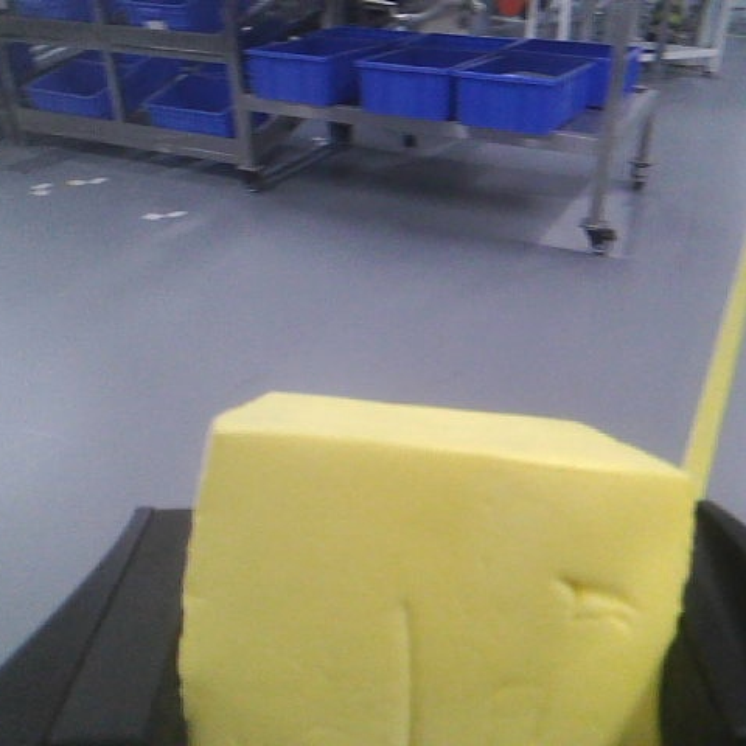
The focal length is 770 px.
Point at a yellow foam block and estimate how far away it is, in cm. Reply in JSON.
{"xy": [434, 577], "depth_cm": 8.7}
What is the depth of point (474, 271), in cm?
252.0
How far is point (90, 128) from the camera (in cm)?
342.2
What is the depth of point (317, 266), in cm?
256.7
